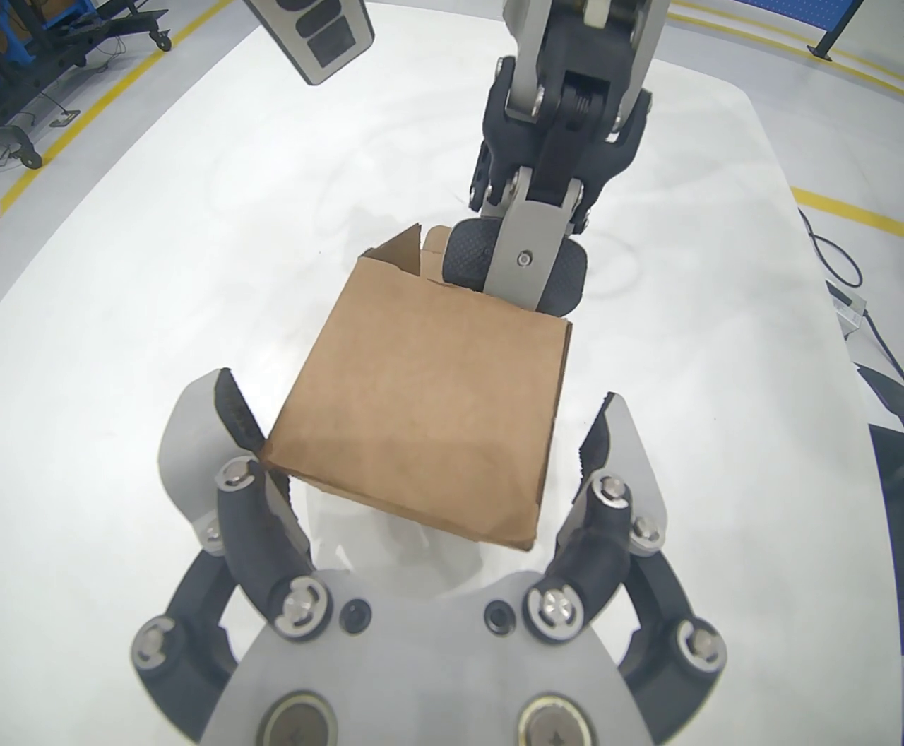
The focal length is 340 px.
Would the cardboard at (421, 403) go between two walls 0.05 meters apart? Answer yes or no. No.
